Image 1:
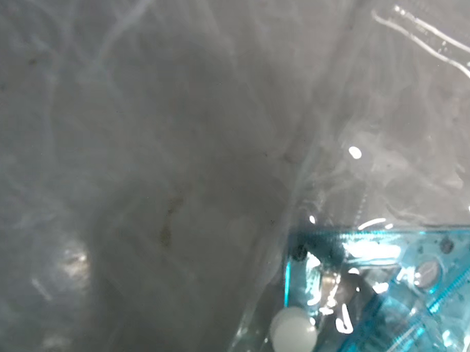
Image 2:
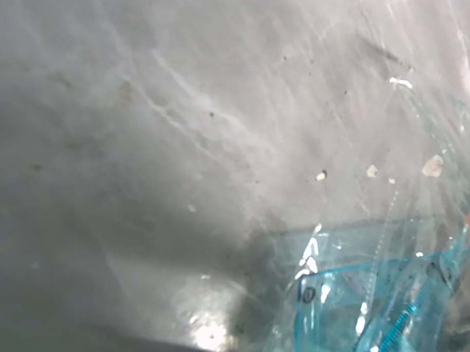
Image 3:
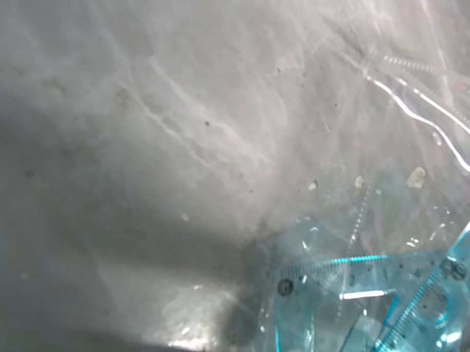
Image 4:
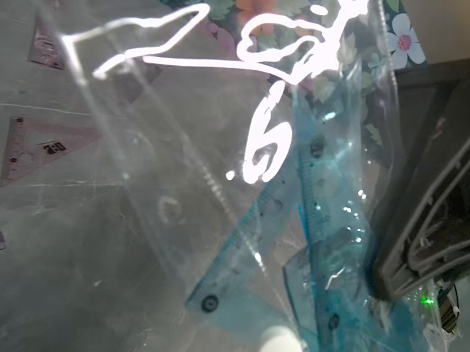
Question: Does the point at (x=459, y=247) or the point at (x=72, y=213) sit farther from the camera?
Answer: point at (x=72, y=213)

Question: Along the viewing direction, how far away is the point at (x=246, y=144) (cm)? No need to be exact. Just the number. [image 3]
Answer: 9

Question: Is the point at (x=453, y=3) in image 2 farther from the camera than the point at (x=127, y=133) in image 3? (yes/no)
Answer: yes

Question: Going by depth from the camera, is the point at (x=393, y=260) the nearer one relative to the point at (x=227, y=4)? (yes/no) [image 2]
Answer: no

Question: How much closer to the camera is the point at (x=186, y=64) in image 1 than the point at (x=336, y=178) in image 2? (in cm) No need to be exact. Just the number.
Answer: 2

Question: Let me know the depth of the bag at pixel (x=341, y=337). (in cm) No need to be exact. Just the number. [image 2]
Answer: 10

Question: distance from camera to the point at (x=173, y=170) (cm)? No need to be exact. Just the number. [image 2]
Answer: 9

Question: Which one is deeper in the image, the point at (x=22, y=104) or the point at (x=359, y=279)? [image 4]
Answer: point at (x=22, y=104)

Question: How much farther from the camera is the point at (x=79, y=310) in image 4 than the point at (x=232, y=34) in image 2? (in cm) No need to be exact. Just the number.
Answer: 20

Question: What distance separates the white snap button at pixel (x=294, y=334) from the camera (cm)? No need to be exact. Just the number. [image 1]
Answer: 9

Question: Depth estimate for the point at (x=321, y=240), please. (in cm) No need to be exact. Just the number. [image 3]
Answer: 10

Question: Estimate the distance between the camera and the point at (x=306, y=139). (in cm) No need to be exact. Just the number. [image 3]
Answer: 10

